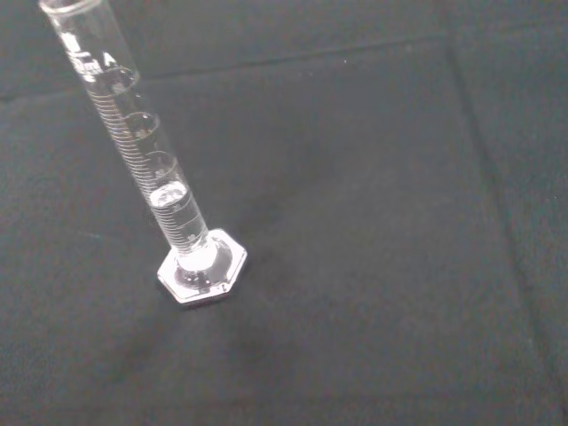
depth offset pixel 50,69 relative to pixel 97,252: 20 cm
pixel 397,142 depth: 43 cm
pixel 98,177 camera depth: 47 cm
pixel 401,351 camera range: 31 cm
